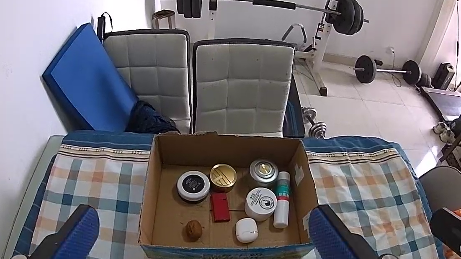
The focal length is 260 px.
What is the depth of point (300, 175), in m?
0.540
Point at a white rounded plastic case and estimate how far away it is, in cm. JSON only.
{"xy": [245, 230], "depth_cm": 49.2}
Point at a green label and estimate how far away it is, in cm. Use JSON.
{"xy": [281, 200], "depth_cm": 53.0}
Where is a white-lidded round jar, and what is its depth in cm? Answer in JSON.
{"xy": [260, 203], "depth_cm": 51.7}
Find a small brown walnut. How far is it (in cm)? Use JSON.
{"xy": [193, 229], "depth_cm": 48.7}
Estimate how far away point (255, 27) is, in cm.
216.8
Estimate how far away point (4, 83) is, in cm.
48.7
